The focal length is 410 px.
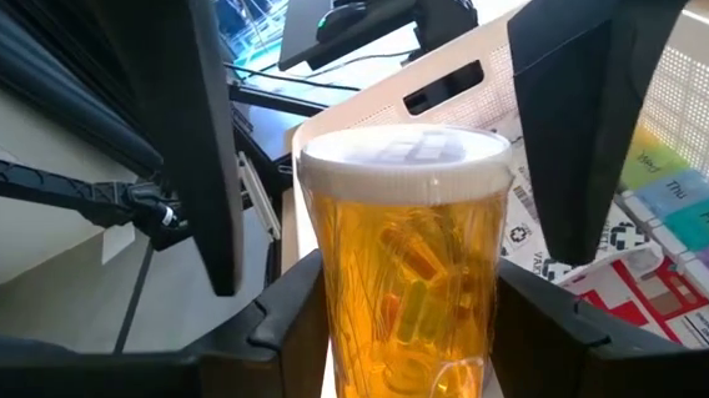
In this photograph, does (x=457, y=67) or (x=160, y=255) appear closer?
(x=457, y=67)

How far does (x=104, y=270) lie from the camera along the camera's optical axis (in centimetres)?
261.8

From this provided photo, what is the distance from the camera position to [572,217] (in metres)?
0.086

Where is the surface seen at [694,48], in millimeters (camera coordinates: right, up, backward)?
(223, 99, -253)

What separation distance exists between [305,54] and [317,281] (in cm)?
90.4

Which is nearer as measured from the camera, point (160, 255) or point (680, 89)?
point (680, 89)

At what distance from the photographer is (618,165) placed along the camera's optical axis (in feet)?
0.273

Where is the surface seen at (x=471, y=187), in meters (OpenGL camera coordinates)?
(0.020, 0.002, -0.069)

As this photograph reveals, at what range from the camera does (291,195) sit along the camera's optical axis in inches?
27.78

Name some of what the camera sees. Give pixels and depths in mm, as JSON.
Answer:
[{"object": "amber bottle", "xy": [400, 281], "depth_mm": 76}, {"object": "rainbow pill organiser", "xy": [687, 207], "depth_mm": 277}]

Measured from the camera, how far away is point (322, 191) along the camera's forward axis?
7.4 centimetres

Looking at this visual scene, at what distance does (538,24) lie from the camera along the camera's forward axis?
10.2 cm

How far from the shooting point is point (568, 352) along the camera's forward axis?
6.1 centimetres

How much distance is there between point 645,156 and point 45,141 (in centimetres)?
309.9

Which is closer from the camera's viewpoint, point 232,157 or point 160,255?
point 232,157

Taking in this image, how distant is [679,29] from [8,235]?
12.155ft

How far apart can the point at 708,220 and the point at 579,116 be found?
0.268 meters

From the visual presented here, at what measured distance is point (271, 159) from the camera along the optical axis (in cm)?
70.4
